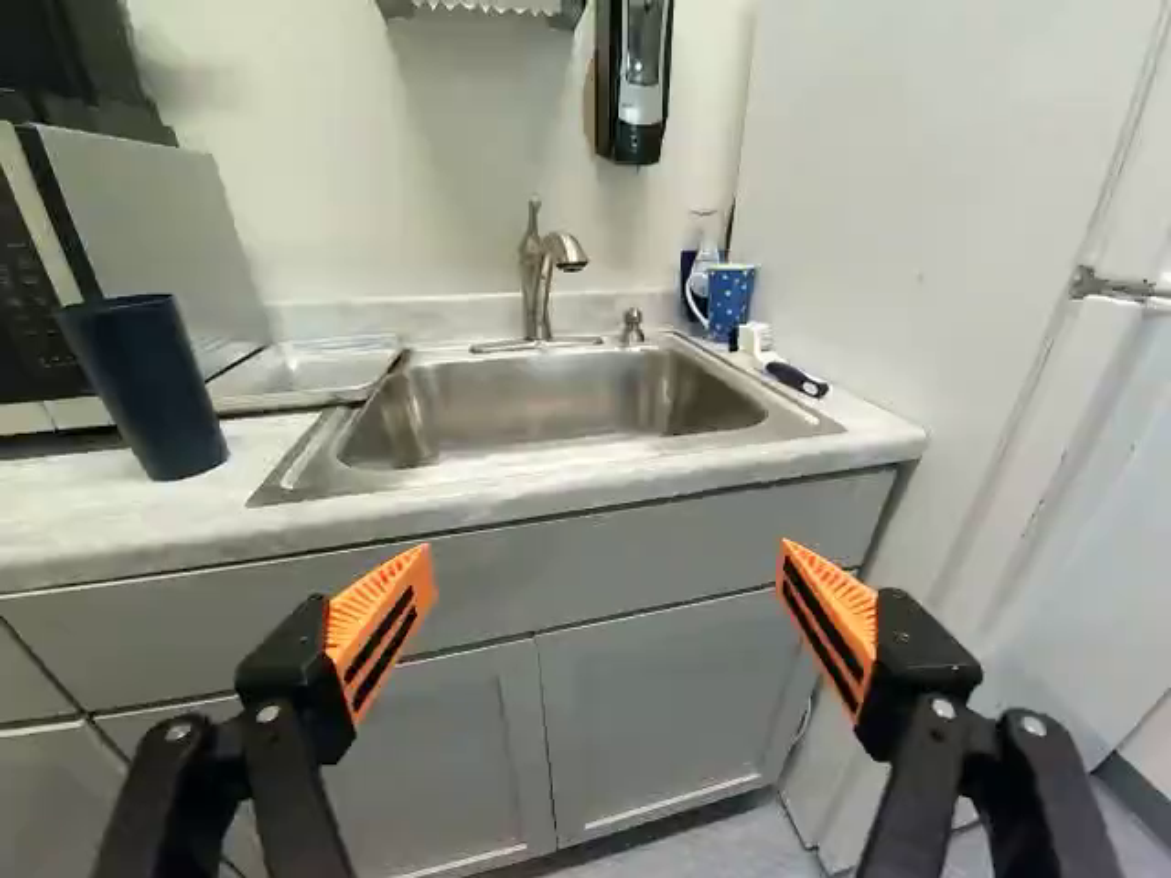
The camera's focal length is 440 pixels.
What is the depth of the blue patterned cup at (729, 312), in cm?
80.0
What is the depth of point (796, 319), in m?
0.733
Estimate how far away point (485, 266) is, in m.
0.878
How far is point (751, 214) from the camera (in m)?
0.837
